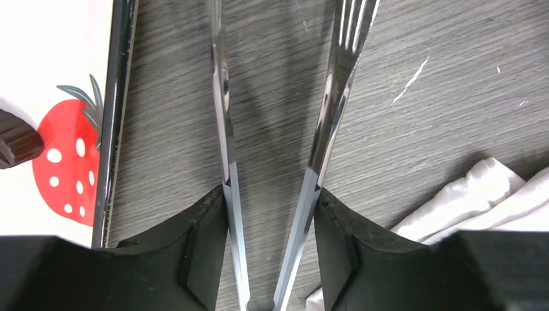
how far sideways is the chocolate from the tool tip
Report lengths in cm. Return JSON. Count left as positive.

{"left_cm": 10.7}

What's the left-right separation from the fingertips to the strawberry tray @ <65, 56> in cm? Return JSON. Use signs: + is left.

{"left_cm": 8.2}

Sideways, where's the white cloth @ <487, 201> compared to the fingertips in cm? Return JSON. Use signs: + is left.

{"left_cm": -11.7}

